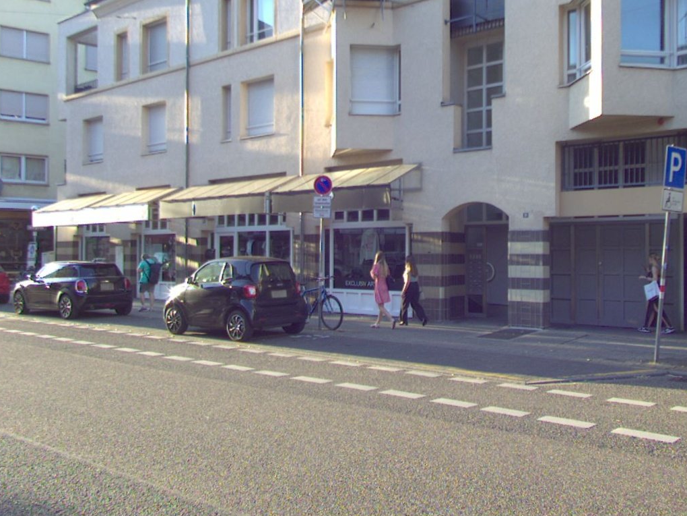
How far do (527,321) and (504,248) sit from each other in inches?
97.2

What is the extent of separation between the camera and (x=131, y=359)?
407 inches

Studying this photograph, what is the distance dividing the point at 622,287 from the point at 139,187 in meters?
16.3

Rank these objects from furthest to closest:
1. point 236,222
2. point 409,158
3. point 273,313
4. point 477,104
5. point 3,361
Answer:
point 236,222, point 477,104, point 409,158, point 273,313, point 3,361

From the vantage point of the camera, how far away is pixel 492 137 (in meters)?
14.3

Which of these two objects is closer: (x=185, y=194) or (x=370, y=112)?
(x=370, y=112)

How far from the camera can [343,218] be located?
1736cm

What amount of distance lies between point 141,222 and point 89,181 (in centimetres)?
593

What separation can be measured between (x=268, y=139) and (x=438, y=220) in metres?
6.20

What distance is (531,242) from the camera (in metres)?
13.8

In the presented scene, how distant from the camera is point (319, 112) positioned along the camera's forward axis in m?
17.7

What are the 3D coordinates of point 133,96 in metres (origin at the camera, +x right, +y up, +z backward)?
(-7.25, 5.45, -23.59)

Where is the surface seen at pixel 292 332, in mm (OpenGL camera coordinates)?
(-1021, -1477, -13769)

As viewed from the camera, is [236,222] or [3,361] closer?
[3,361]

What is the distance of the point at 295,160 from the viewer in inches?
722

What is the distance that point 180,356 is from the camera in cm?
1088

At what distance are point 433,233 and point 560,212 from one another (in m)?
3.02

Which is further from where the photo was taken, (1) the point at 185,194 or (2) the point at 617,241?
(1) the point at 185,194

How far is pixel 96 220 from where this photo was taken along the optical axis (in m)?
22.7

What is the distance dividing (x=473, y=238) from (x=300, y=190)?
4.51 metres

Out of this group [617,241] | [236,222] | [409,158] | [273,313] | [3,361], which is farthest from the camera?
[236,222]

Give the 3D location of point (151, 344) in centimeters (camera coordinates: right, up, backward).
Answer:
(-347, -151, -1246)

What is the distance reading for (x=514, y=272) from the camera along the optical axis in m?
14.0
